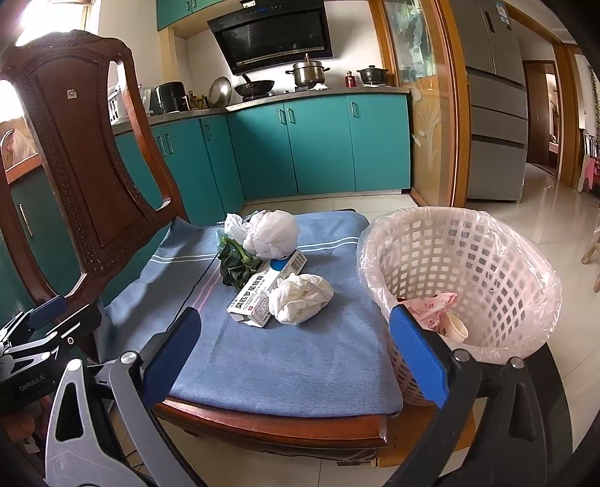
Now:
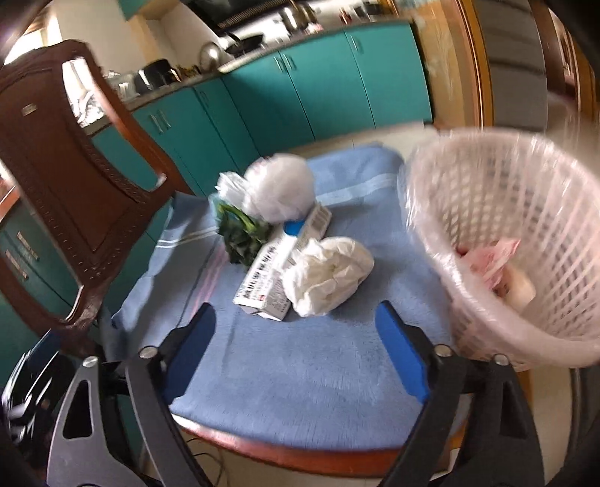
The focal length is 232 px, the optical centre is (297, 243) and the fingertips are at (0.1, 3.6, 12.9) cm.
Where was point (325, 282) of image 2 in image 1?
[299, 300]
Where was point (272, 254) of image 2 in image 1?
[260, 280]
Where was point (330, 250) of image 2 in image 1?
[305, 280]
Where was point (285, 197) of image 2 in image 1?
[277, 241]
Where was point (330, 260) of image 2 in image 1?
[304, 286]
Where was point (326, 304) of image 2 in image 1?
[297, 316]
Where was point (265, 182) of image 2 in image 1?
[264, 228]
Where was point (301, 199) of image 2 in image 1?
[287, 245]
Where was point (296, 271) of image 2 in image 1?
[280, 290]
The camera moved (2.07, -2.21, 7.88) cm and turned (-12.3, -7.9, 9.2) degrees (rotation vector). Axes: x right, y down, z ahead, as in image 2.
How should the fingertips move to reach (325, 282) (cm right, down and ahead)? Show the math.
In image 1: (299, 300)
Lens distortion: small
With the camera's turn undone = (299, 300) rotated by (12.3, 7.9, -9.2) degrees = (336, 246)
Parallax in y = 246 - 282 = -36 px
Pixels from centre = 246 - 243 = 3 px
Depth = (focal length * move down - pixels from centre * move ahead) / parallax = (232 * (-2.21) - 3 * 7.88) / (-36) = (-512.72 - 23.64) / (-36) = -536.36 / (-36) = 14.9 cm
Right of the camera = (x - centre x) * depth / focal length = (325 - 297) * 14.9 / 232 = 1.8 cm
Down from the camera = (y - centre y) * depth / focal length = (282 - 243) * 14.9 / 232 = 2.5 cm
Offset = (right, down, depth) - fingertips = (1.8, 2.5, 14.9) - (0.1, 3.6, 12.9) = (1.7, -1.1, 2.0) cm
Between the fingers? no
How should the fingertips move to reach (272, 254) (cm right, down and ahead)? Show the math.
In image 1: (260, 280)
Lens distortion: small
With the camera's turn undone = (260, 280) rotated by (12.3, 7.9, -9.2) degrees = (295, 233)
Parallax in x = 295 - 272 = 23 px
Pixels from centre = 295 - 297 = -2 px
Depth = (focal length * move right - pixels from centre * move ahead) / parallax = (232 * 2.07 - (-2) * 7.88) / 23 = (480.24 - (-15.76)) / 23 = 496 / 23 = 21.6 cm
Right of the camera = (x - centre x) * depth / focal length = (272 - 297) * 21.6 / 232 = -2.3 cm
Down from the camera = (y - centre y) * depth / focal length = (254 - 243) * 21.6 / 232 = 1.0 cm
Offset = (right, down, depth) - fingertips = (-2.3, 1.0, 21.6) - (0.1, 3.6, 12.9) = (-2.4, -2.6, 8.7) cm
Between the fingers? no
